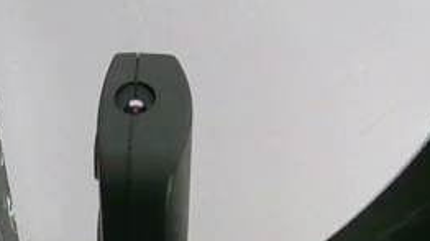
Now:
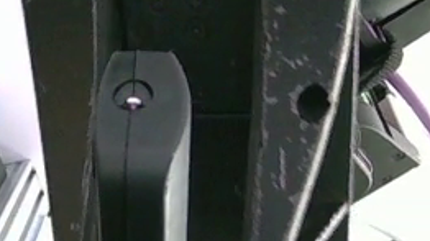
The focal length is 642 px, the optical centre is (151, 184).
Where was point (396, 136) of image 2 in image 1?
out of view
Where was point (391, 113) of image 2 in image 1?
out of view
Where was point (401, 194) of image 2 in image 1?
out of view
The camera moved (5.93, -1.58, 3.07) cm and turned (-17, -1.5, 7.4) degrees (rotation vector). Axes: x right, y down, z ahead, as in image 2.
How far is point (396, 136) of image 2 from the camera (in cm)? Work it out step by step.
Match in image 1: out of view, so can't triangulate
Estimated depth ~ 29.8 cm
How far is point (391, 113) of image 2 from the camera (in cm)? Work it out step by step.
Match in image 1: out of view, so can't triangulate
Estimated depth ~ 31.2 cm
